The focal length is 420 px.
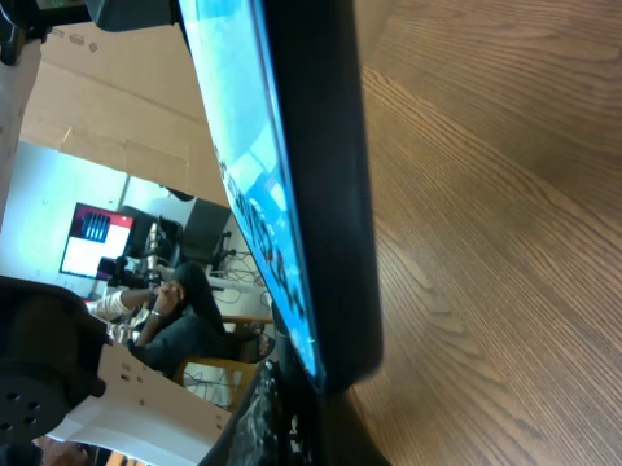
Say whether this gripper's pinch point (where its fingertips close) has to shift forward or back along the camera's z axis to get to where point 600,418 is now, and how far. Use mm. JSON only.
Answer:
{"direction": "forward", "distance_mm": 206}

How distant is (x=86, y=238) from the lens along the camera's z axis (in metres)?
2.801

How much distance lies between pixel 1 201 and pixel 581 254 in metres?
0.413

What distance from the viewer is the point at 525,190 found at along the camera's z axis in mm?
407

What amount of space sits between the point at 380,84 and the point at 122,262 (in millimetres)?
2529

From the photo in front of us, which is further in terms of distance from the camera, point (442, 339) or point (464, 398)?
point (442, 339)

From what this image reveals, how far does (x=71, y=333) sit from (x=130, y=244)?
2.858m

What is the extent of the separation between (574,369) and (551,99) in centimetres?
25.3

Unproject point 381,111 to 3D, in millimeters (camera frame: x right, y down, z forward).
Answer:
(115, -198, 686)

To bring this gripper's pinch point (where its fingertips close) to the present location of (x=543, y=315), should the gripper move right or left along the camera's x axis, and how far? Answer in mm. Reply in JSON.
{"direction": "right", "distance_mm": 199}

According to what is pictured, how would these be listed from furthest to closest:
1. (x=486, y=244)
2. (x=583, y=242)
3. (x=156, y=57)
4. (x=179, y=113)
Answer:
(x=179, y=113) > (x=156, y=57) > (x=486, y=244) > (x=583, y=242)

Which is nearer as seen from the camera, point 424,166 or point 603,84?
point 603,84

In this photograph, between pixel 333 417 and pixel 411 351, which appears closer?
pixel 333 417

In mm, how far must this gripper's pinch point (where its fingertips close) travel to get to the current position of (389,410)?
441

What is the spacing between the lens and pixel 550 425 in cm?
33.0

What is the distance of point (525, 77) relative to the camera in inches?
17.44

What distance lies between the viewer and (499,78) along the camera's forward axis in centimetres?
47.6

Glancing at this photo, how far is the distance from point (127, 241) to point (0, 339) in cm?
283.9

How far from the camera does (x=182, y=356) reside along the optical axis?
6.154ft

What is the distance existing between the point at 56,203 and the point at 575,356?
12.029 ft

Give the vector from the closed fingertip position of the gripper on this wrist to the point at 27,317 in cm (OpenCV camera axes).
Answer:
(-19.2, 2.3, 18.8)

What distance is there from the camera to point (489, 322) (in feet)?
1.324

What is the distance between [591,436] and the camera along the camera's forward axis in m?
0.303

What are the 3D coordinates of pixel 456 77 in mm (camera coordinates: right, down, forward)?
(189, -203, 543)

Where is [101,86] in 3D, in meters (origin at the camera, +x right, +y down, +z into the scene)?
(-0.355, -0.250, 0.706)

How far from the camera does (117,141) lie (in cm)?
74.8

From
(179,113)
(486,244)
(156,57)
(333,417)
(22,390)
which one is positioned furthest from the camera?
(179,113)
